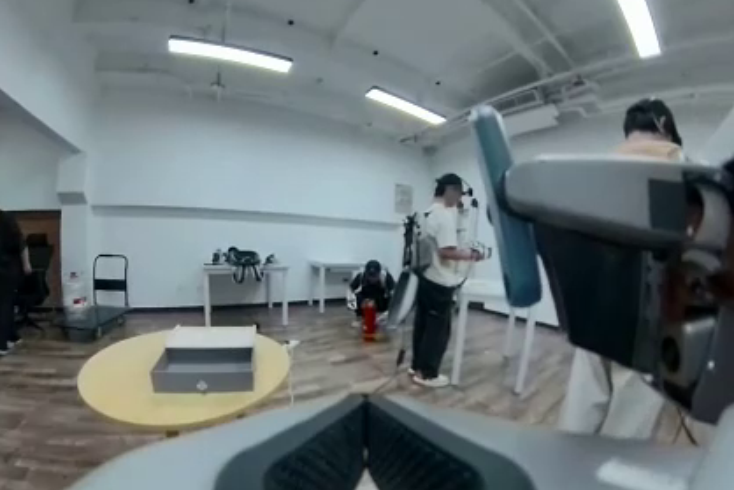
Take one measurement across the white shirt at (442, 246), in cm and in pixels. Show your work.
Real size: about 53.3 cm
Edge pixels: (441, 204), (444, 285)
Size in the image = sqrt((444 - 441)^2 + (285 - 204)^2) = 81 px
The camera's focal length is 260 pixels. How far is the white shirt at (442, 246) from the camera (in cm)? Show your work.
Distance = focal length * real size / size in the image = 260 * 53.3 / 81 = 171.1 cm
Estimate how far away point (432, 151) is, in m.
4.59
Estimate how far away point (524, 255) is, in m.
0.11
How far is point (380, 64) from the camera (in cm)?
265.5
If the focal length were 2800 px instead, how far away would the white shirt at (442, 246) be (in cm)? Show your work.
Distance = focal length * real size / size in the image = 2800 * 53.3 / 81 = 1842.5 cm
